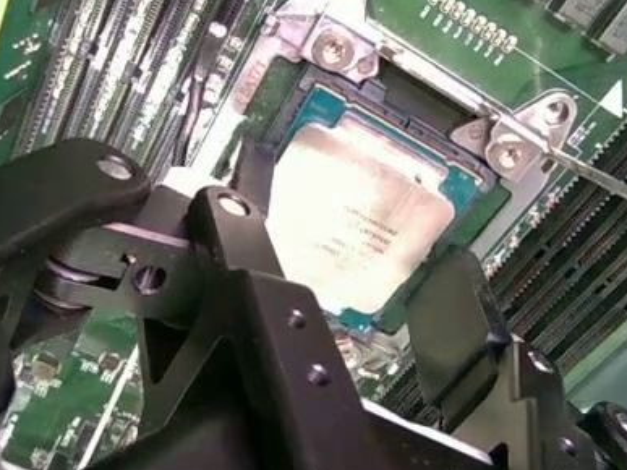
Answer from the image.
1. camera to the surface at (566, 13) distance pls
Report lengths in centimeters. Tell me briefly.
The surface at (566, 13) sits 13.4 cm from the camera.
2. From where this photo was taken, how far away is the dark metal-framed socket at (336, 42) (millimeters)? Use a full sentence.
The distance from the camera to the dark metal-framed socket at (336, 42) is 137 mm.
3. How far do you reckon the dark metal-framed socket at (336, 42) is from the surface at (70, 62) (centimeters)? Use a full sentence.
The actual distance between the dark metal-framed socket at (336, 42) and the surface at (70, 62) is close to 5.9 cm.
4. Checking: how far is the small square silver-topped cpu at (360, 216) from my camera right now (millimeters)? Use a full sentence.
Relative to the camera, the small square silver-topped cpu at (360, 216) sits at a depth of 154 mm.
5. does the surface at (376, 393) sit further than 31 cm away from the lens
No
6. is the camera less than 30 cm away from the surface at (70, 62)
Yes
